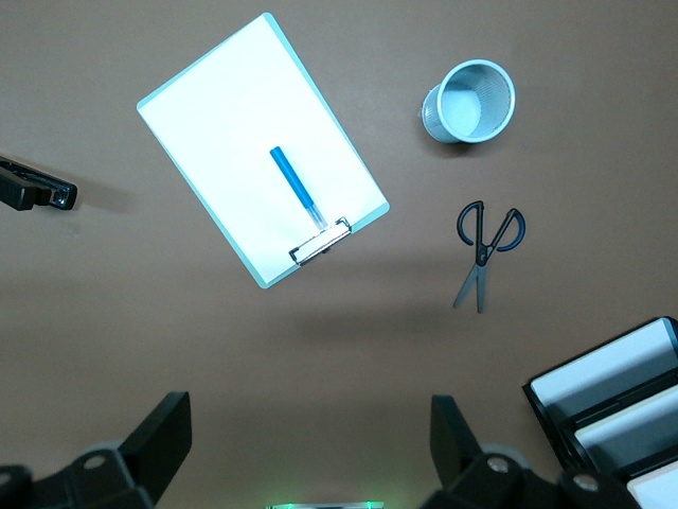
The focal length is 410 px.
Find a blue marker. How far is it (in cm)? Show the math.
Pixel: (277, 153)
Edges: (273, 148), (323, 228)
Apparent size = sqrt((323 - 273)^2 + (228 - 148)^2) = 94 px
Actual size ≈ 12.9 cm
Distance from the camera = focal length * actual size / apparent size = 410 * 12.9 / 94 = 56.3 cm
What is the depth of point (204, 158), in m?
0.57
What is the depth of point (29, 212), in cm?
58.3
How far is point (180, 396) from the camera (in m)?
0.14
